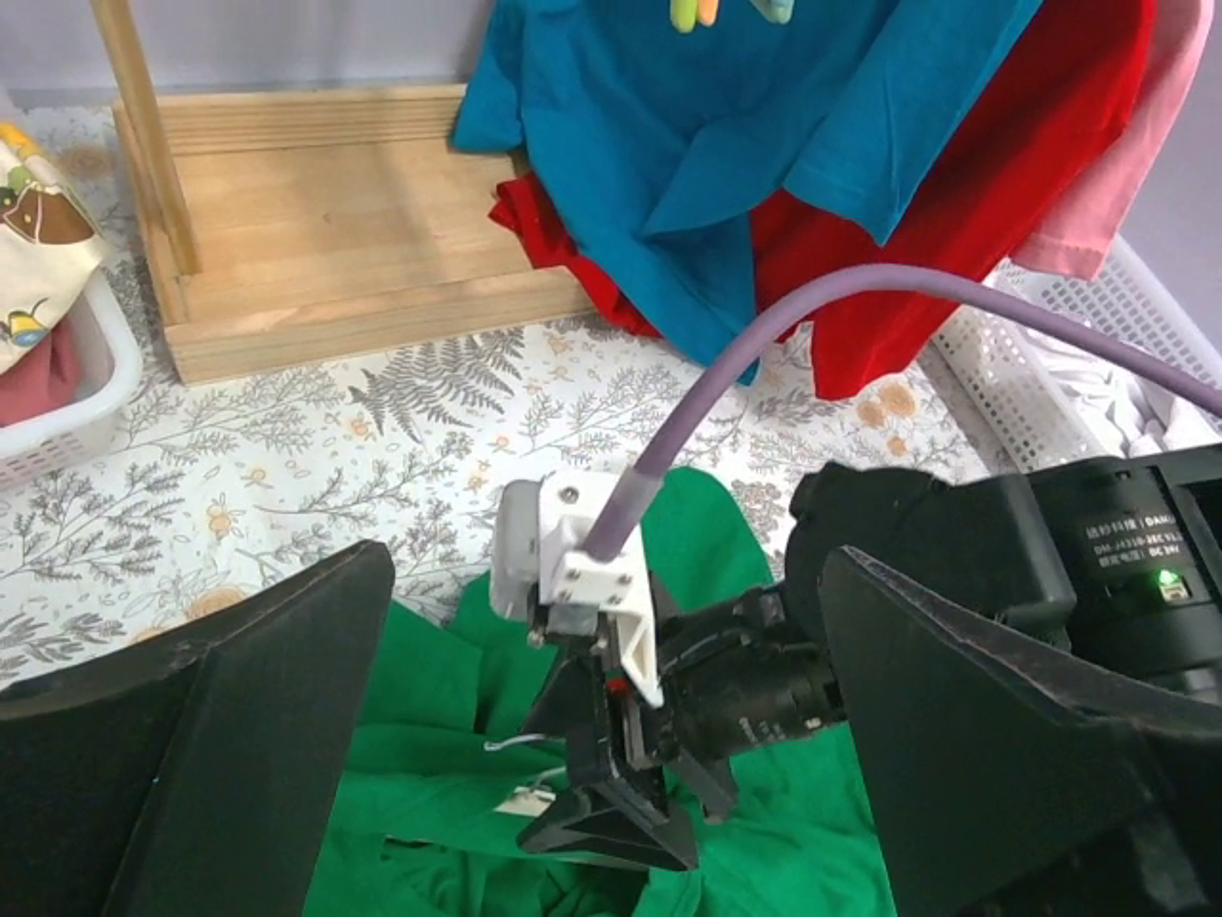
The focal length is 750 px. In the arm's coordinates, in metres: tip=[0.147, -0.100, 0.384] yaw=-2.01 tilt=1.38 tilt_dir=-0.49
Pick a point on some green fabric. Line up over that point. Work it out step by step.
Green fabric: at (417, 845)
Going straight down, the gripper lands at: (446, 762)
Gap right in the picture ≈ -0.010 m
Gap up in the picture ≈ -0.042 m
Picture right, in the arm's axes = (cos(yaw), sin(yaw)) = (cos(-2.01), sin(-2.01)) = (-0.425, -0.905)
Picture up, in the arm's axes = (-sin(yaw), cos(yaw)) = (0.905, -0.425)
Move = gap right * picture right + gap up * picture up = -0.010 * (-0.425, -0.905) + (-0.042) * (0.905, -0.425) = (-0.034, 0.027) m
Goal = tip + move = (0.147, -0.100) + (-0.034, 0.027) = (0.113, -0.073) m
Distance to move = sqrt((-0.034)^2 + 0.027^2) = 0.043 m
Lined up to begin with (within 0.02 m)? 0.043 >= 0.02, so no
